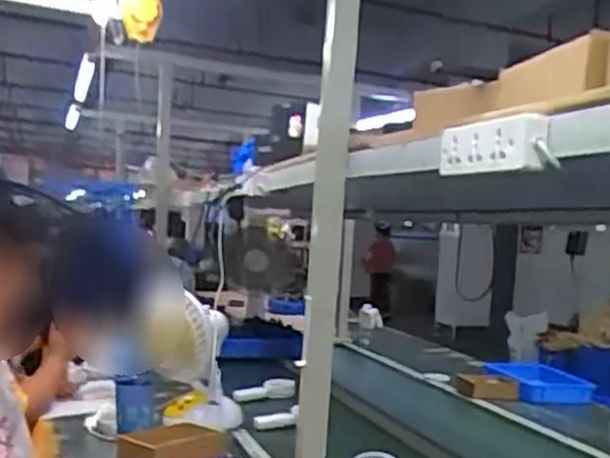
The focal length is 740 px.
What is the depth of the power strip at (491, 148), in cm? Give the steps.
Edge pixels: (438, 172), (560, 164)
Actual span: about 12.6 cm
Span in pixels = sqrt((560 - 438)^2 + (172 - 164)^2) = 122 px
Depth = focal length * actual span / span in pixels = 740 * 12.6 / 122 = 76.4 cm
